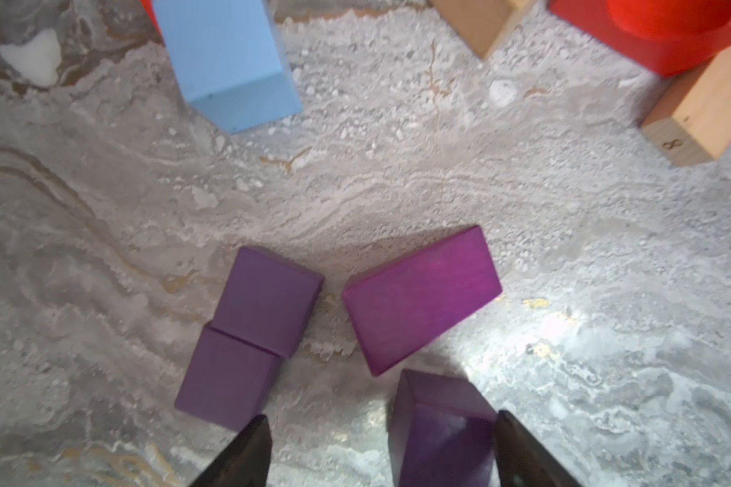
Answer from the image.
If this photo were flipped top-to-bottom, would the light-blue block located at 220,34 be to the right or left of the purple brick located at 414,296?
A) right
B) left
B

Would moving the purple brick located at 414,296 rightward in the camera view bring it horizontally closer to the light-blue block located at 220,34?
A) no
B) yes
A

